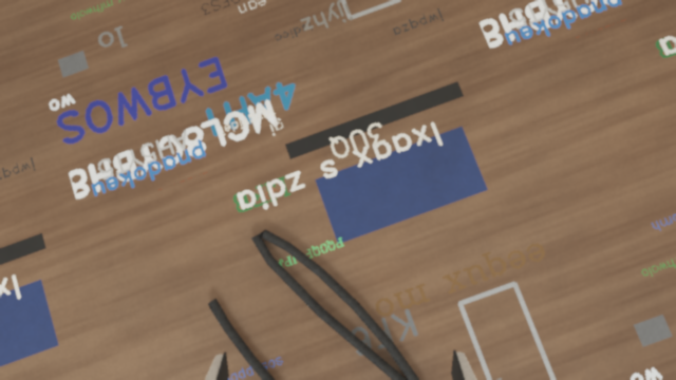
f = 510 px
- point 66,253 horizontal side vs hand: left
- point 83,304 distance (gripper tips) (centimetres): 11.2
- point 454,112 L/R of the jaws: right
